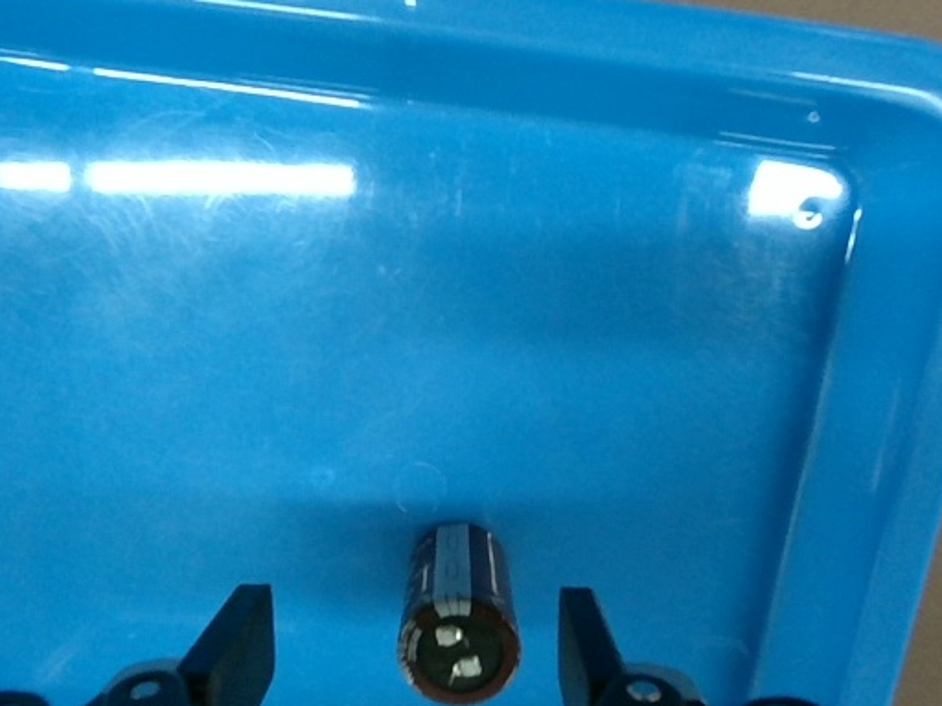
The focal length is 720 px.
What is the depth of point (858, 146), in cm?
18.7
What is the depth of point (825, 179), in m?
0.198
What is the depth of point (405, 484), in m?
0.214
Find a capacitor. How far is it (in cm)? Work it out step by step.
Location: (459, 648)
Edges: (402, 622), (512, 606)
Apparent size = √((512 - 402)² + (622 - 606)²) = 111 px
Physical size ≈ 2.7 cm
Depth = focal length · physical size / apparent size = 720 · 2.7 / 111 = 17.5 cm
